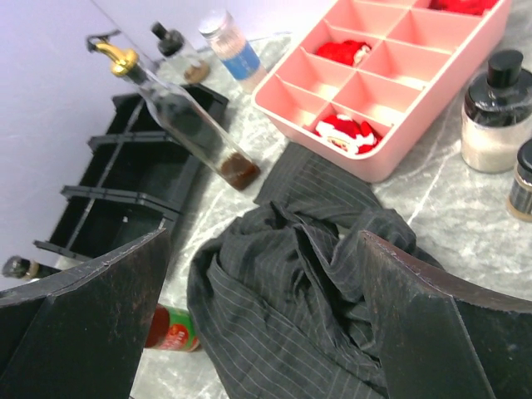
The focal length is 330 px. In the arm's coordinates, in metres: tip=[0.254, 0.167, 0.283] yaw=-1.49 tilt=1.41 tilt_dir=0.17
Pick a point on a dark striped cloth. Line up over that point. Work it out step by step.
Dark striped cloth: pixel (278, 307)
Where the gripper would land: (388, 324)
Offset right in the picture ≈ -0.125 m
Offset up in the picture ≈ 0.024 m
Picture right, in the arm's axes = (cos(yaw), sin(yaw)) = (cos(-1.49), sin(-1.49)) = (0.081, -0.997)
Picture up, in the arm's axes = (-sin(yaw), cos(yaw)) = (0.997, 0.081)
Move = offset right × picture right + offset up × picture up = -0.125 × (0.081, -0.997) + 0.024 × (0.997, 0.081) = (0.014, 0.127) m
Target = tip + move = (0.254, 0.167) + (0.014, 0.127) = (0.268, 0.294) m
Length of the move = √(0.014² + 0.127²) = 0.128 m
Lined up to begin with (within 0.02 m)? 0.128 ≥ 0.02, so no
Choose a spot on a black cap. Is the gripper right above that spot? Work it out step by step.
Black cap: pixel (504, 62)
Where the gripper would land: (388, 324)
Offset right in the picture ≈ 0.157 m
Offset up in the picture ≈ 0.182 m
Picture right, in the arm's axes = (cos(yaw), sin(yaw)) = (cos(-1.49), sin(-1.49)) = (0.081, -0.997)
Picture up, in the arm's axes = (-sin(yaw), cos(yaw)) = (0.997, 0.081)
Move = offset right × picture right + offset up × picture up = 0.157 × (0.081, -0.997) + 0.182 × (0.997, 0.081) = (0.194, -0.142) m
Target = tip + move = (0.254, 0.167) + (0.194, -0.142) = (0.448, 0.025) m
Length of the move = √(0.194² + (-0.142)²) = 0.240 m
Lined up (within 0.02 m)? 0.240 ≥ 0.02, so no
